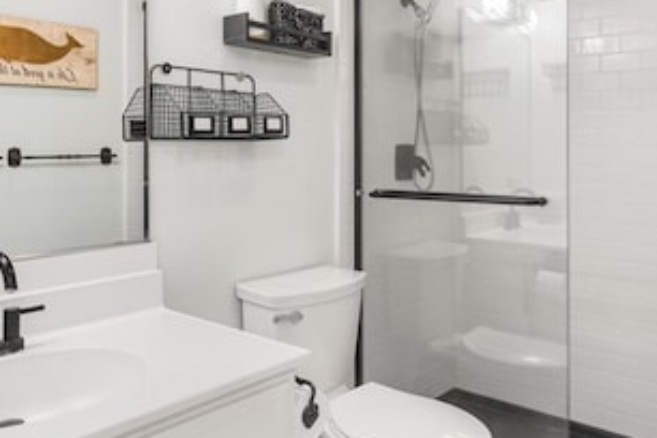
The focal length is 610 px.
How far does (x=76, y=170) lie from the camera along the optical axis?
157 centimetres

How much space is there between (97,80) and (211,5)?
17.5 inches

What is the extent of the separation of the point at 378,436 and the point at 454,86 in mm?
1228

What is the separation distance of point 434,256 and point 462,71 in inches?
29.4

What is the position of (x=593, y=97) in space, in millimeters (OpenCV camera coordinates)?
(1127, -523, 2568)

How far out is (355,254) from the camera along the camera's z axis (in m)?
2.45

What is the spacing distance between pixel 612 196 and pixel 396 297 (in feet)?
3.30

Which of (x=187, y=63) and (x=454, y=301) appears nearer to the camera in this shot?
(x=187, y=63)

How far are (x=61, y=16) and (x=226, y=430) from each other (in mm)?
1062

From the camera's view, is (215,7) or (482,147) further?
(482,147)

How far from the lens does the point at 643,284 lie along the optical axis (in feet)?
8.38

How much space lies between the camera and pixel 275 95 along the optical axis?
6.78 ft

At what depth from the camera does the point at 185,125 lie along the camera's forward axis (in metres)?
1.73

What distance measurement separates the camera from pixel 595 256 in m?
2.65

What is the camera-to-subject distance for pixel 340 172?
235cm

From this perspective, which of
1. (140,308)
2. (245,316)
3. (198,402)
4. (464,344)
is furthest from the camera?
(464,344)

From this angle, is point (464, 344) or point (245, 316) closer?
point (245, 316)

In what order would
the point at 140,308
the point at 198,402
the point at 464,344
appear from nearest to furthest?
the point at 198,402 → the point at 140,308 → the point at 464,344

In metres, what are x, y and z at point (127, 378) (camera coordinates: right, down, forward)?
(-0.41, 0.32, 1.32)

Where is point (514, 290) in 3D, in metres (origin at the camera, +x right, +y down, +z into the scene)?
(0.69, 0.25, 2.34)

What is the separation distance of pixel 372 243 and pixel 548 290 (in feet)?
2.18

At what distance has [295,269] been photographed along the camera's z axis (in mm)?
2203

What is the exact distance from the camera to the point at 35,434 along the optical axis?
99cm
